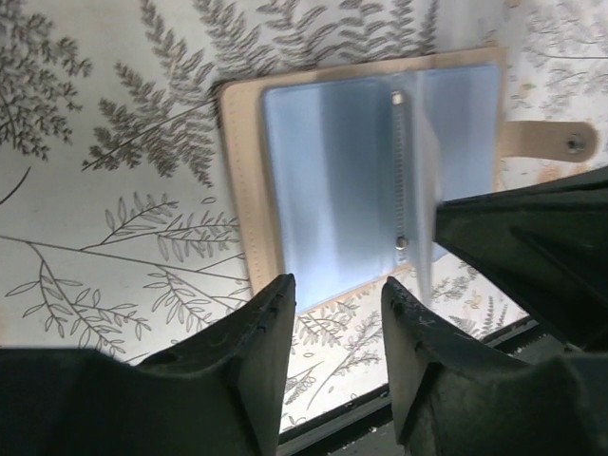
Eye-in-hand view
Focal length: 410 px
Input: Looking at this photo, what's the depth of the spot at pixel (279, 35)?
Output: 0.148 meters
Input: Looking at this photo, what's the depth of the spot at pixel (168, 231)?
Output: 0.152 meters
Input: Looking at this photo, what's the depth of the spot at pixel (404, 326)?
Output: 0.093 meters
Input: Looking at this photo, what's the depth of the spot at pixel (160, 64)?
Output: 0.133 meters
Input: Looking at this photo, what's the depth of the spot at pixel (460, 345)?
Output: 0.081 meters
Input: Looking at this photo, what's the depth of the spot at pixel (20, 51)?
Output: 0.116 meters
